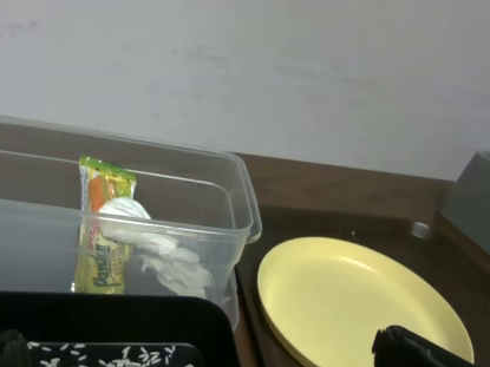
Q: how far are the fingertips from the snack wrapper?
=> about 26.8 centimetres
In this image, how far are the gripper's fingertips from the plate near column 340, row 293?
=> about 30.8 centimetres
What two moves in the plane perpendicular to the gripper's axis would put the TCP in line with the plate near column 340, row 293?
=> right by 13.6 centimetres; down by 15.9 centimetres
